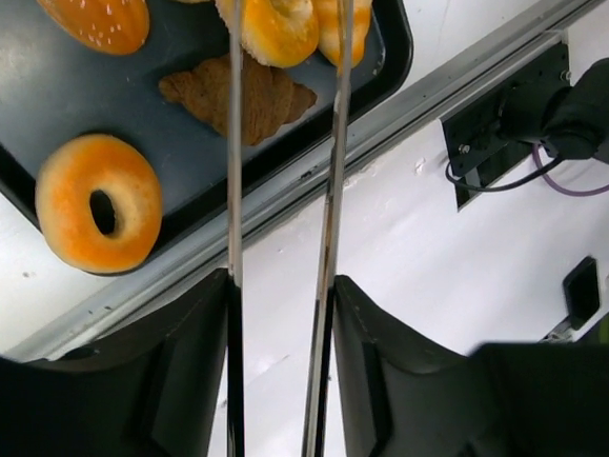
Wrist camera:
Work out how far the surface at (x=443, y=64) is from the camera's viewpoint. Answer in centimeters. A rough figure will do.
43
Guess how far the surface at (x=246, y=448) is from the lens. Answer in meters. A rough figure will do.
0.48
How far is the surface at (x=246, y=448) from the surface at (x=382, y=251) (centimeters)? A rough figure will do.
28
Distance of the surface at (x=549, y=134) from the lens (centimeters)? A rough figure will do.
41
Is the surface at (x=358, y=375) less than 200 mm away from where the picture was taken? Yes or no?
yes
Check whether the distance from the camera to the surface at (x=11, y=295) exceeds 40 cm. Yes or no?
no
